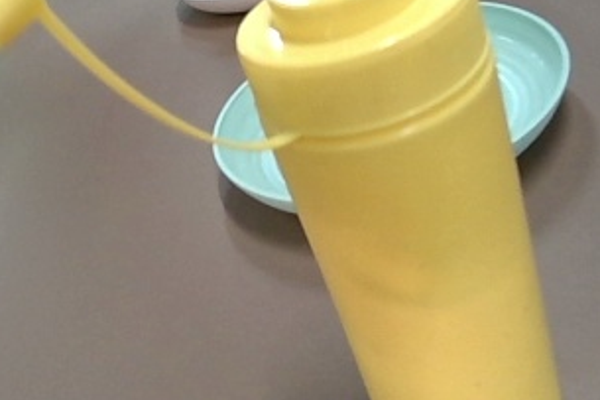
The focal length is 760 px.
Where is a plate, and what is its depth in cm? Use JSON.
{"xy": [532, 50], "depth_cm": 42.3}
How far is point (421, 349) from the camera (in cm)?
21.8
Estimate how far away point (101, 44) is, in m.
0.733
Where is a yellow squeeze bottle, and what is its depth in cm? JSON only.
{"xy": [364, 50], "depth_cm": 16.8}
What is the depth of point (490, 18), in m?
0.456
